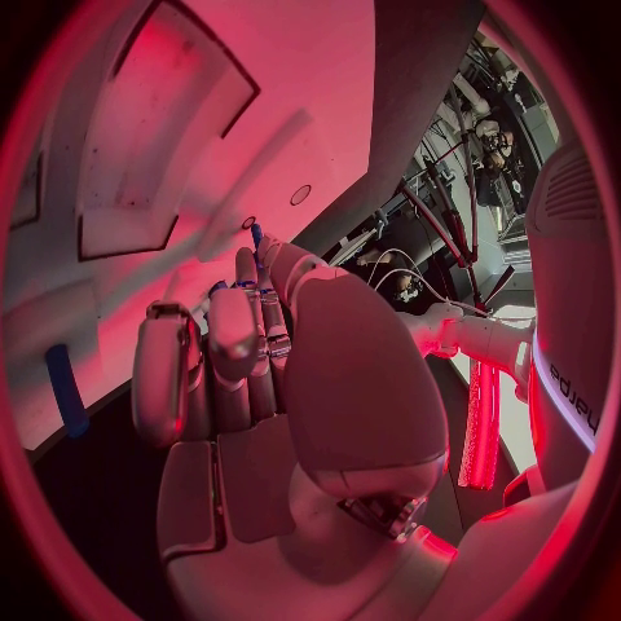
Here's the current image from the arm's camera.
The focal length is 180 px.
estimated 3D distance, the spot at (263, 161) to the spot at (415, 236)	157.7 cm.
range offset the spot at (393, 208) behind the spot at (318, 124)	108.6 cm.
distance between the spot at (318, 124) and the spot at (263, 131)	4.0 cm.
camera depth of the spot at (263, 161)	8.5 cm.
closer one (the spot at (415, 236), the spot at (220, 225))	The spot at (220, 225).
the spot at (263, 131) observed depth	6.9 cm.
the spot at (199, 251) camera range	11.5 cm.
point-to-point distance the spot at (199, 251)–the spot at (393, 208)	143.9 cm.
